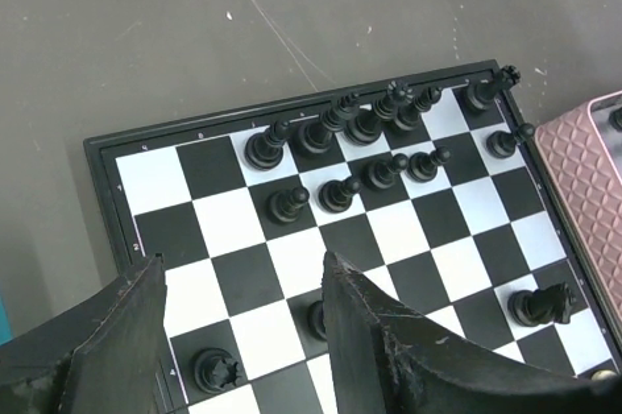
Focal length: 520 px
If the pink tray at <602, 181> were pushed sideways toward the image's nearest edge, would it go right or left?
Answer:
Right
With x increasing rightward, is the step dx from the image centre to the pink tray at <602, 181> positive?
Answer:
Yes
